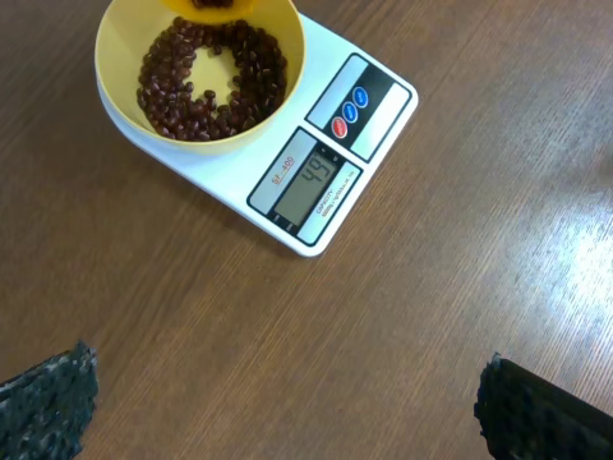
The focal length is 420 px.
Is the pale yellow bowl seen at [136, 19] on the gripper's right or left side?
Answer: left
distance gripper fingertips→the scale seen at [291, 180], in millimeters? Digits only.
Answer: 203
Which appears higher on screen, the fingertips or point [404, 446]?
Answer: the fingertips
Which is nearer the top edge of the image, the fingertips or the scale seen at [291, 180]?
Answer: the scale seen at [291, 180]
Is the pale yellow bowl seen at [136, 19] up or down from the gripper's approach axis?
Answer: up
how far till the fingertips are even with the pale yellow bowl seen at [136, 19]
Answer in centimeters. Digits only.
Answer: 21.8
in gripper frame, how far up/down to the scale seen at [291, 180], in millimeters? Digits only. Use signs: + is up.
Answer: -23
